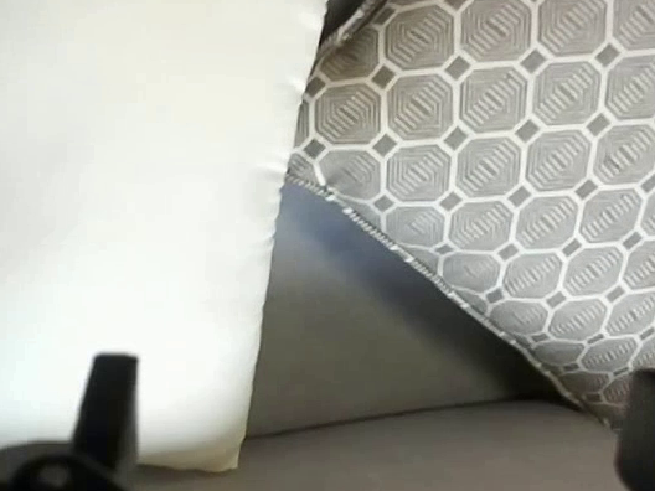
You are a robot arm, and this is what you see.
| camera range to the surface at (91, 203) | 50.9 centimeters |
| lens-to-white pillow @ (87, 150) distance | 49.8 centimeters |
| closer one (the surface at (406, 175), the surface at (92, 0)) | The surface at (92, 0) |
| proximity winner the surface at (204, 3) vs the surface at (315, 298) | The surface at (204, 3) |
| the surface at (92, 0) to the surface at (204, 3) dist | 6.1 centimeters |
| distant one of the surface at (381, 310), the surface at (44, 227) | The surface at (381, 310) |
